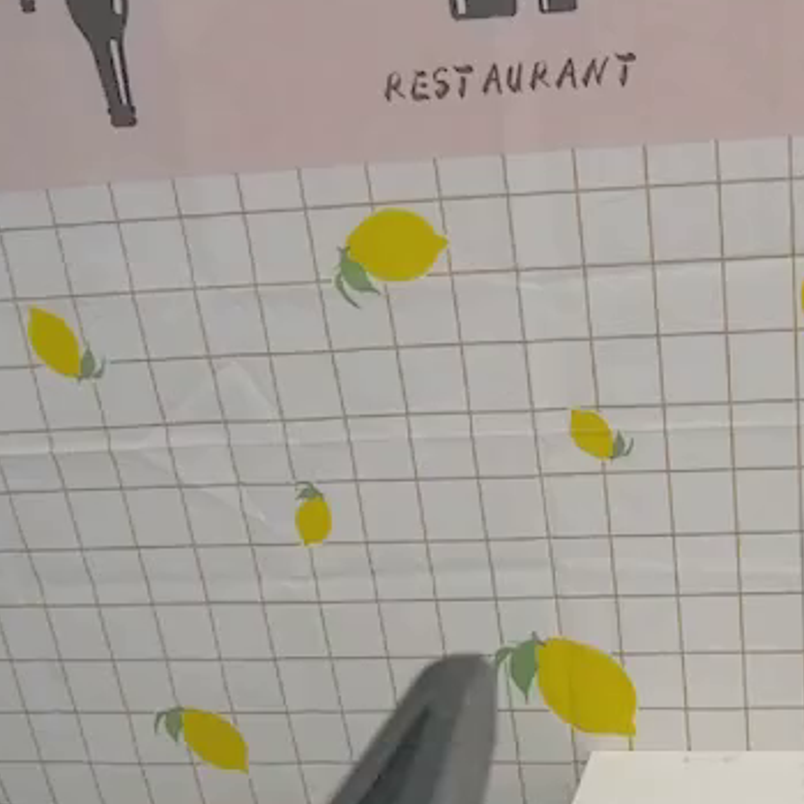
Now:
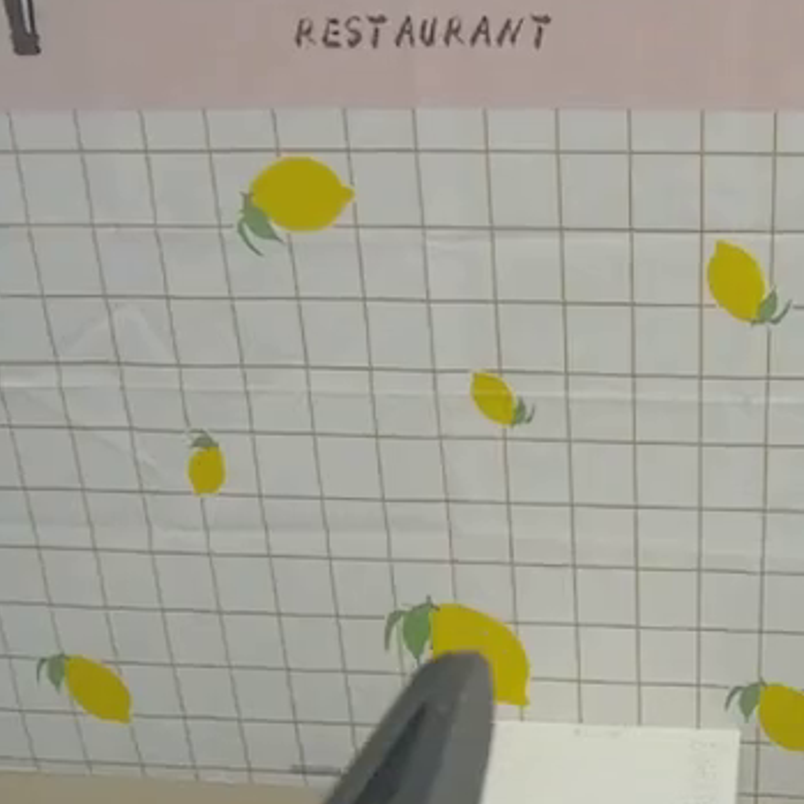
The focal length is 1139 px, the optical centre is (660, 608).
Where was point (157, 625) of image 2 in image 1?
[269, 674]
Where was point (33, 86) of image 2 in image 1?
[131, 156]
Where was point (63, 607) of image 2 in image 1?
[177, 660]
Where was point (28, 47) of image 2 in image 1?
[125, 118]
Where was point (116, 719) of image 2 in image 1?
[234, 768]
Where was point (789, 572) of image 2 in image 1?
out of view
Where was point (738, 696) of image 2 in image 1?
out of view
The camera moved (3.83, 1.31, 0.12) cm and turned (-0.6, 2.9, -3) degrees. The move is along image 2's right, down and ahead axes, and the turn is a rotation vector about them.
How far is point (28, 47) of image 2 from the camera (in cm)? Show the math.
Match in image 1: (125, 118)
Lens distortion: too large to triangulate
Depth ≈ 79.0 cm
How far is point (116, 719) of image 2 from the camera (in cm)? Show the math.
Match in image 1: (234, 768)
Lens distortion: small
Corrected for the turn = (234, 768) rotated by (0.6, -2.9, 3) degrees = (160, 735)
Disparity in x = 160 - 116 = 44 px
Pixels from centre = 160 - 660 = -500 px
Depth = (focal length * move right - pixels from centre * move ahead) / disparity = (1139 * 3.83 - (-500) * 0.12) / 44 = (4362.37 - (-60)) / 44 = 4422.37 / 44 = 100.5 cm
